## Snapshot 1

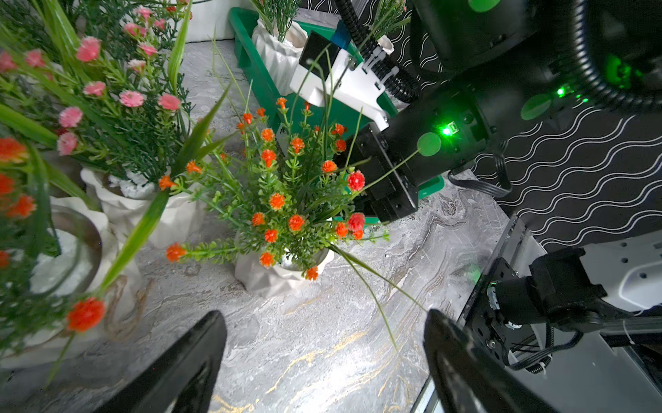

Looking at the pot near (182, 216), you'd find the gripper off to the right in this shot.
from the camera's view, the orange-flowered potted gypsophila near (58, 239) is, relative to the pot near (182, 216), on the left.
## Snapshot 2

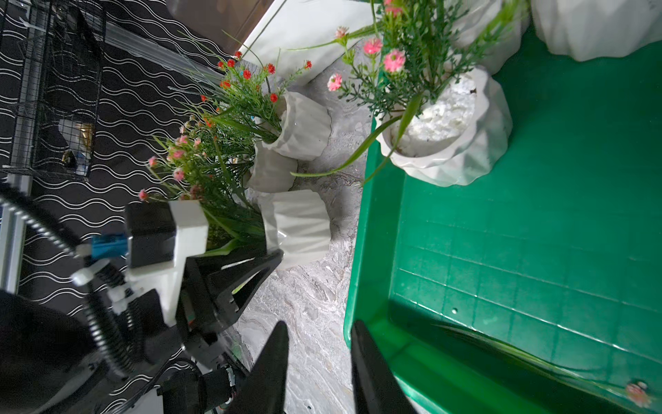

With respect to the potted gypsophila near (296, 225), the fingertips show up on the right side of the frame.
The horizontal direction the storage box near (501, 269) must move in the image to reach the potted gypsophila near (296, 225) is left.
